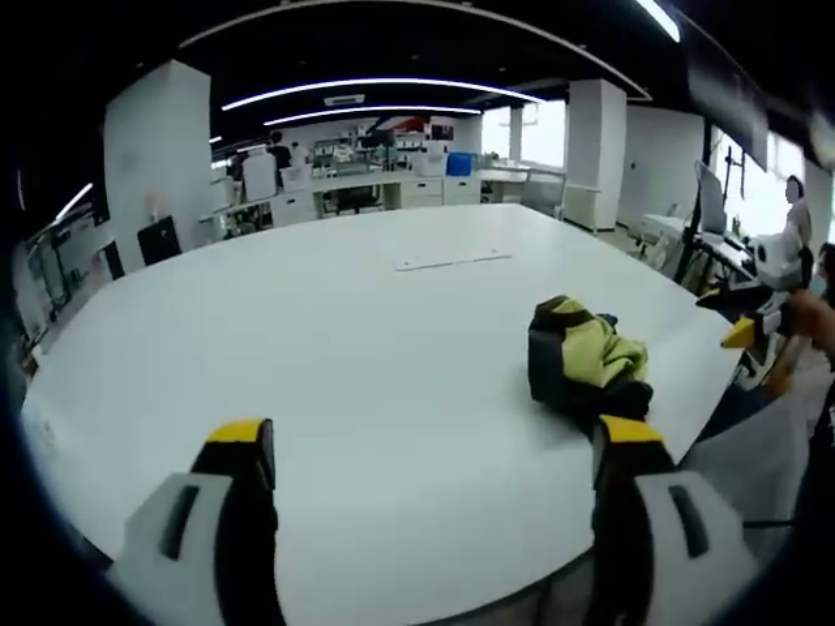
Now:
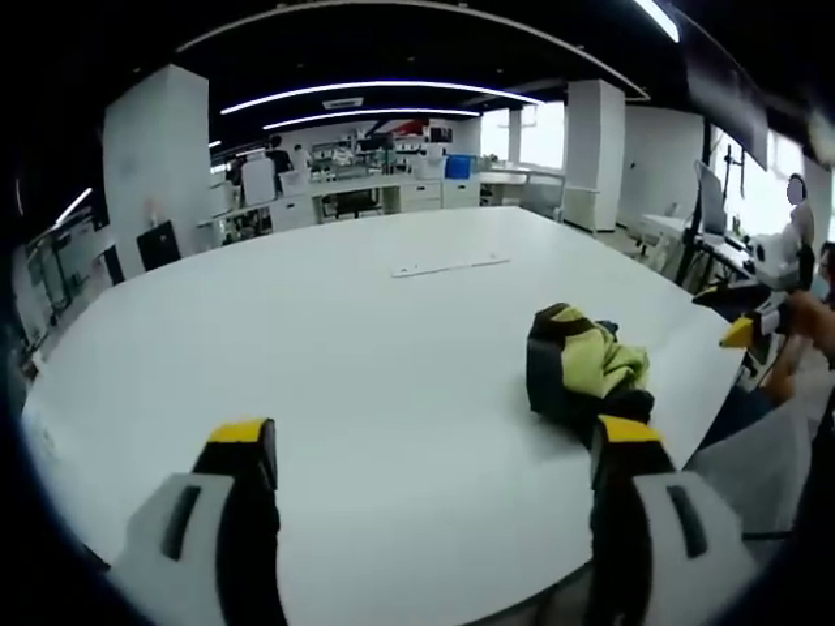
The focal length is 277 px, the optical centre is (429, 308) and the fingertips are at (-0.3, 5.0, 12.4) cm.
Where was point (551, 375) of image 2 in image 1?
[552, 365]
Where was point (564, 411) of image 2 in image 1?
[565, 399]
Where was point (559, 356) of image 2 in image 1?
[559, 347]
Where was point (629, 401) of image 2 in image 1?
[628, 392]
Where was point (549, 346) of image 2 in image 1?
[551, 337]
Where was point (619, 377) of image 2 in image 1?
[618, 368]
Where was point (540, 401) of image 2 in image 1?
[542, 390]
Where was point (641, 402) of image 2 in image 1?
[640, 393]
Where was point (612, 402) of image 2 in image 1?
[611, 392]
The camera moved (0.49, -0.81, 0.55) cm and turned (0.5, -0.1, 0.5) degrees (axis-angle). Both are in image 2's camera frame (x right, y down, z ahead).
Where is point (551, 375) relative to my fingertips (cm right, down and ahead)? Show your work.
Match in image 1: (552, 365)
Lens distortion: small
Without the rotation = (552, 365) rotated by (-0.5, 0.1, -0.5) degrees = (553, 366)
Parallax in y = 366 - 375 = -9 px, too small to triangulate
Estimated depth: about 26.2 cm
Right of the camera: about 12.7 cm
Down from the camera: about 7.1 cm
Offset = (right, down, depth) - fingertips = (12.7, 7.1, 26.2) - (-0.3, 5.0, 12.4) = (13.0, 2.1, 13.8) cm
Would closing now pinch that exact spot? no
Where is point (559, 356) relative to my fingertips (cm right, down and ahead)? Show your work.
Match in image 1: (559, 347)
Lens distortion: small
Without the rotation = (559, 347) rotated by (-0.5, 0.1, -0.5) degrees = (560, 348)
Parallax in y = 348 - 356 = -8 px, too small to triangulate
Estimated depth: about 27.2 cm
Right of the camera: about 13.9 cm
Down from the camera: about 5.2 cm
Offset = (right, down, depth) - fingertips = (13.9, 5.2, 27.2) - (-0.3, 5.0, 12.4) = (14.2, 0.2, 14.8) cm
Would closing now pinch that exact spot? no
